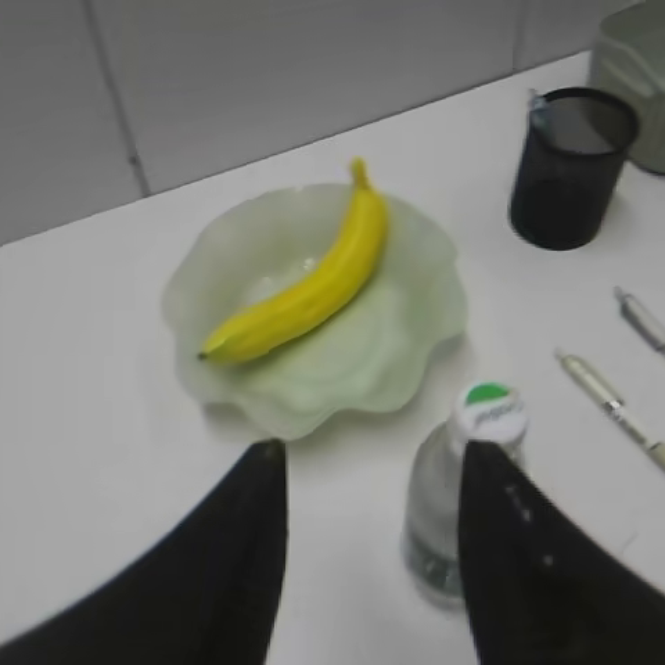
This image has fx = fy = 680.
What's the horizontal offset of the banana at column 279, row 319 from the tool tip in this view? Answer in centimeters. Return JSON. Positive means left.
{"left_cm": 6.0}
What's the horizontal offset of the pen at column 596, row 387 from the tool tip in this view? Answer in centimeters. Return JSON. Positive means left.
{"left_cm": -16.2}
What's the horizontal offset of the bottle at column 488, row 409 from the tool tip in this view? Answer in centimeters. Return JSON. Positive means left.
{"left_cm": -5.1}
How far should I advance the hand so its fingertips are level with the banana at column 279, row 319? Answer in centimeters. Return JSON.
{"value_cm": 34.6}
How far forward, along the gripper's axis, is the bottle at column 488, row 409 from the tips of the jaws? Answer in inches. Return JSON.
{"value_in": 5.9}
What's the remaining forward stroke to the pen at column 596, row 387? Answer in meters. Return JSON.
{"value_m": 0.324}
